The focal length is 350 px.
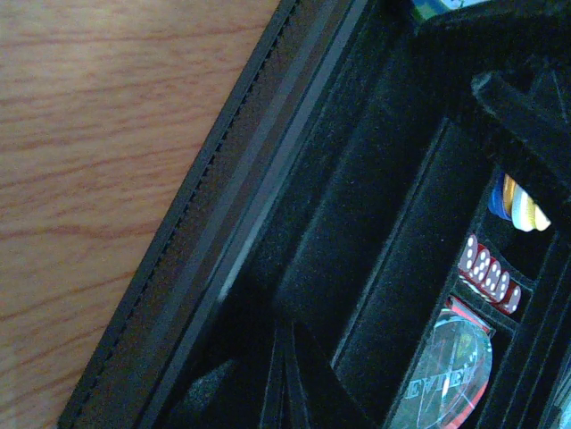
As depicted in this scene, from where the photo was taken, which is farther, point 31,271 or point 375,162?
point 375,162

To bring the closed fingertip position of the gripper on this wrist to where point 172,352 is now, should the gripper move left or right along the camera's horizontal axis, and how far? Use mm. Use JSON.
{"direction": "left", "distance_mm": 20}

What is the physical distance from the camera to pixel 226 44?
0.265 ft

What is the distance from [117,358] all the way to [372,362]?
7.9 centimetres

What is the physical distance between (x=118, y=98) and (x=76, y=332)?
0.049 meters

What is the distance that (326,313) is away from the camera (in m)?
0.109

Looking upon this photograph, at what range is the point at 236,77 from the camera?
0.275 ft

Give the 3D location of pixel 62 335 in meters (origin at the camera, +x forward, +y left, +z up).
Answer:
(0.072, 0.046, -0.025)

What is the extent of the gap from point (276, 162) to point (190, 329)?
0.034 m

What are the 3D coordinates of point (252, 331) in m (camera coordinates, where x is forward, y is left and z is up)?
(0.096, 0.008, -0.032)

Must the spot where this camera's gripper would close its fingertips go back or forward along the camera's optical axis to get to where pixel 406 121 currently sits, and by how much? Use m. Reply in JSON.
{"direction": "forward", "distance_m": 0.019}

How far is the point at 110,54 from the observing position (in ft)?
0.220

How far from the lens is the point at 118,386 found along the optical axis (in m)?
0.066

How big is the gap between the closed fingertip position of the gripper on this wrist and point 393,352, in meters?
0.042

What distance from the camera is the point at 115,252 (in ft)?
0.246

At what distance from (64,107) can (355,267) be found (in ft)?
0.289

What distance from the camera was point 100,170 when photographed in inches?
2.76

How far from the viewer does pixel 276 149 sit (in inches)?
2.57

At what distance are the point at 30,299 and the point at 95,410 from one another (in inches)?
0.99

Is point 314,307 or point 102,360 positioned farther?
point 314,307

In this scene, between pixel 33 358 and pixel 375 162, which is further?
pixel 375 162

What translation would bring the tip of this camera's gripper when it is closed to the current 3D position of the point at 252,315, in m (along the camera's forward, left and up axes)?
(0.001, 0.009, 0.007)

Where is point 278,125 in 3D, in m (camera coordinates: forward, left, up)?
(0.067, 0.001, 0.017)

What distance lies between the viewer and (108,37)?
6.6 centimetres

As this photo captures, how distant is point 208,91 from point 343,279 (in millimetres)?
68
